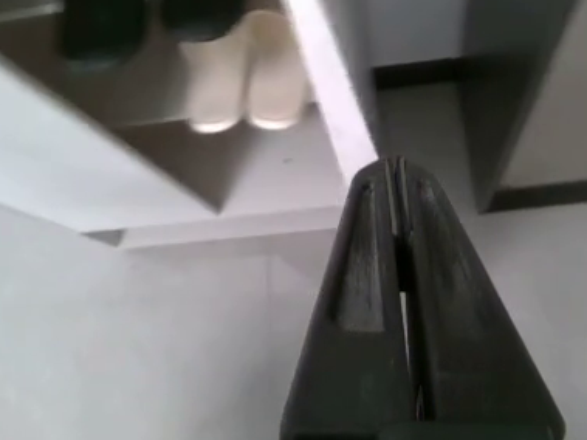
(1) How far is the surface at <250, 76> from the surface at <68, 398>? No need to be exact.
Solution: 78 centimetres.
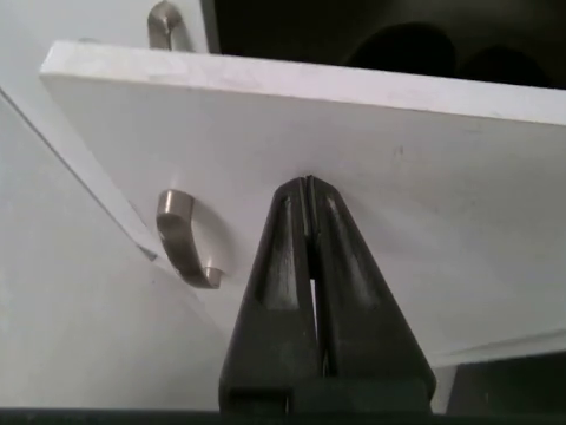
(2) How far is the surface at <307, 175> from the surface at <264, 74>? No need to be exact.
Solution: 4 centimetres.
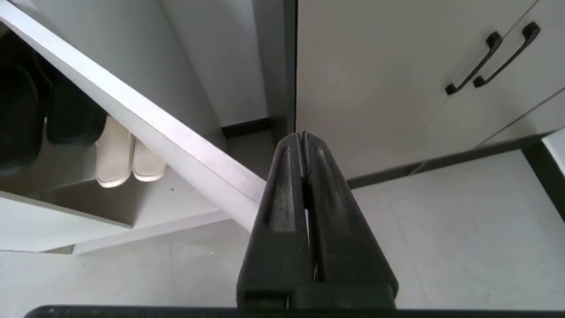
(3) How far is the surface at <538, 218> from the surface at <71, 55>? No need to be exact.
Solution: 129 centimetres.
